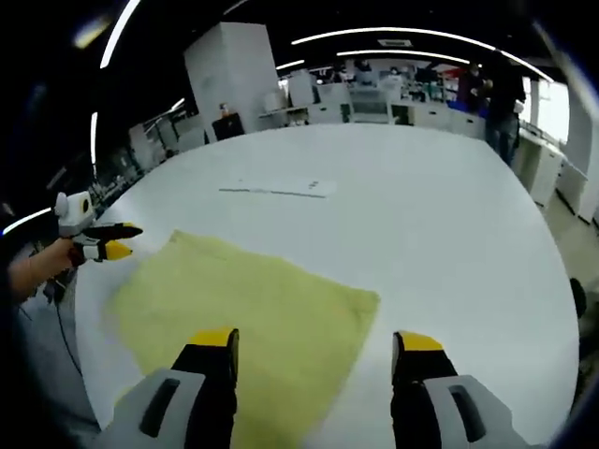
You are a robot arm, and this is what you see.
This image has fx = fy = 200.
1. Estimate depth: the spot at <290, 108>. Give it in cm. Format: JSON
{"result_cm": 199.8}
2. Need depth of the spot at <304, 272> from the camera. Give it in cm. Format: JSON
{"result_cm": 21.2}
3. I want to know how far the spot at <290, 108> is from the spot at <268, 79>. Give it in cm. Format: JSON
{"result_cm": 109.8}
4. please estimate depth for the spot at <268, 79>
Give it in cm. Format: JSON
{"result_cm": 230.3}
5. is the spot at <466, 163> behind the spot at <364, 381> depth-wise
Format: JSON
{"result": true}
6. what depth is the spot at <286, 288> at
Give it in cm. Format: JSON
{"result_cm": 20.0}
7. I need the actual distance from the spot at <304, 272> to the spot at <286, 288>, not the on-screen one. Give it in cm. Format: JSON
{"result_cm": 2.6}
8. From this vantage point, how far off is the spot at <314, 110>? Give it in cm. Format: JSON
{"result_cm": 189.6}
